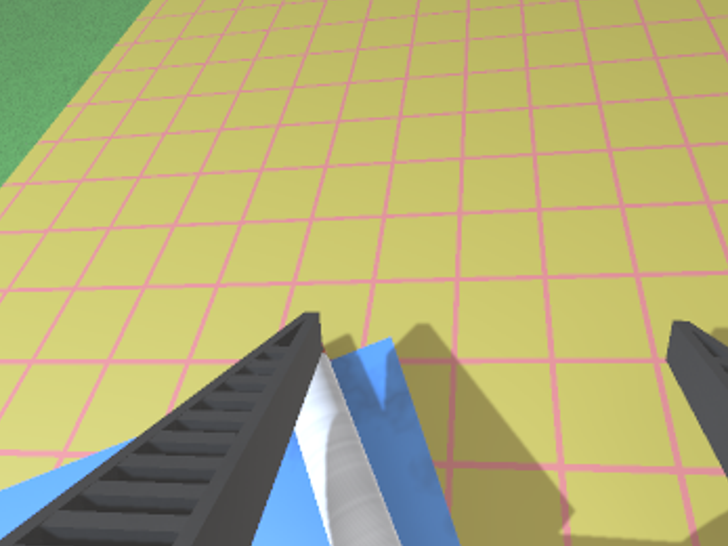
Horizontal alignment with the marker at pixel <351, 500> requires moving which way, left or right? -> Left, judging by the image.
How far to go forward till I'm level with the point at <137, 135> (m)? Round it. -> About 0.14 metres along the axis.
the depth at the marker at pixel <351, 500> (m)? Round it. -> Maybe 0.13 metres.
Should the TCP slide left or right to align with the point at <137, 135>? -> Hmm, left.
